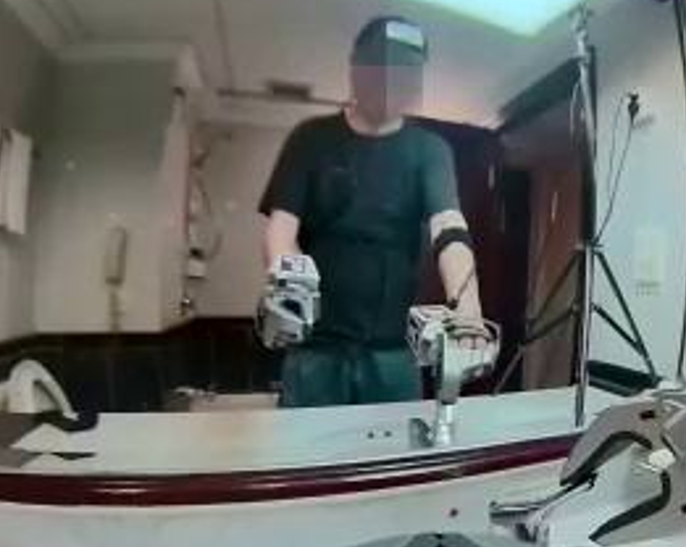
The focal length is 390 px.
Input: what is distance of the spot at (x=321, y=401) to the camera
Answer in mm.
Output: Looks like 1031 mm.
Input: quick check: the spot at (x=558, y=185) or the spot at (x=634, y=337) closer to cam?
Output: It looks like the spot at (x=634, y=337) is nearer.
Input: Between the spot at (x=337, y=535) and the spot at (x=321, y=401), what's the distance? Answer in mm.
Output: Close to 674 mm.
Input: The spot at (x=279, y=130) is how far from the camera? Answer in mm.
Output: 2400 mm from the camera.
